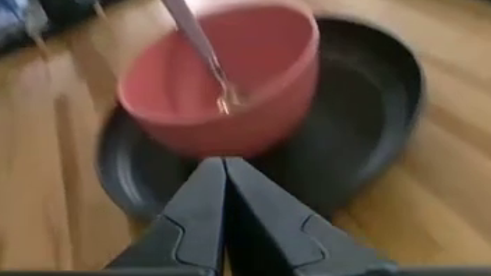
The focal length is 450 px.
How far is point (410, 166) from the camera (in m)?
0.291
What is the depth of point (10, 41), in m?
0.743
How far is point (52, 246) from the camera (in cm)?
34.6
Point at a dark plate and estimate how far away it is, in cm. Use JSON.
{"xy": [348, 141], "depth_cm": 31.8}
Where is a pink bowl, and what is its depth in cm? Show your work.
Position in the image: (264, 35)
Edge pixels: (120, 80), (315, 80)
Size in the image = 315 - 120 = 195 px
True size ~ 14.6 cm
Distance from the camera = focal length * true size / size in the image = 450 * 14.6 / 195 = 33.7 cm
